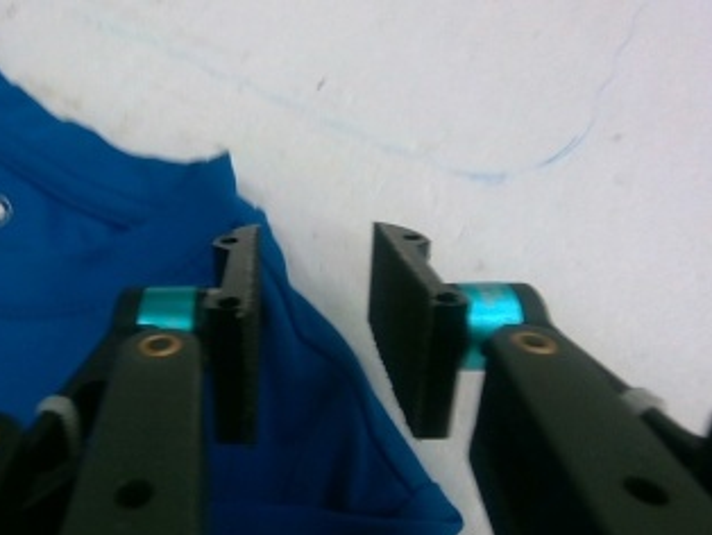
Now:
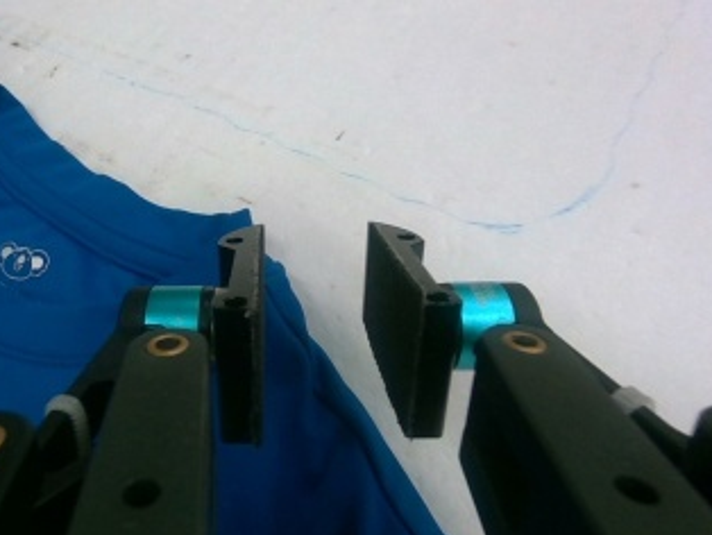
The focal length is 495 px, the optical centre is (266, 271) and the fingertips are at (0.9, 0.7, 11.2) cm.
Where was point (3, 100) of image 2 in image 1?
out of view
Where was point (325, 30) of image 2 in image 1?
out of view
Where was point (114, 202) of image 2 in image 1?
[82, 150]
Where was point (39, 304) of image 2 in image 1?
[4, 257]
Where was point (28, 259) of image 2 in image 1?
out of view
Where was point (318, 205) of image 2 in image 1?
[299, 153]
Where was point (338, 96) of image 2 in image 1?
[319, 43]
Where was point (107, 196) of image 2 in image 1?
[75, 143]
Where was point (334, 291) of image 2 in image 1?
[316, 240]
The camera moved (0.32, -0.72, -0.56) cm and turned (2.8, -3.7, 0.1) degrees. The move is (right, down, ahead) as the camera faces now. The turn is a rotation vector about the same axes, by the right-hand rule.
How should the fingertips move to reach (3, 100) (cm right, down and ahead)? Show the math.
Same point in image 1: out of view, so can't triangulate
Depth ≈ 18.4 cm
Right of the camera = (x − centre x) × depth ÷ focal length = (3 − 266) × 18.4 ÷ 495 = -9.8 cm
Down from the camera = (y − centre y) × depth ÷ focal length = (100 − 271) × 18.4 ÷ 495 = -6.4 cm
From the fingertips = (right, down, depth) − fingertips = (-9.8, -6.4, 18.4) − (0.9, 0.7, 11.2) = (-10.7, -7.1, 7.2) cm
Between the fingers? no
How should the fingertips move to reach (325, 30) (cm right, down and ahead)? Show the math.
Same point in image 1: out of view, so can't triangulate
Depth ≈ 19.4 cm
Right of the camera = (x − centre x) × depth ÷ focal length = (325 − 266) × 19.4 ÷ 495 = 2.3 cm
Down from the camera = (y − centre y) × depth ÷ focal length = (30 − 271) × 19.4 ÷ 495 = -9.4 cm
From the fingertips = (right, down, depth) − fingertips = (2.3, -9.4, 19.4) − (0.9, 0.7, 11.2) = (1.4, -10.1, 8.2) cm
Between the fingers? no
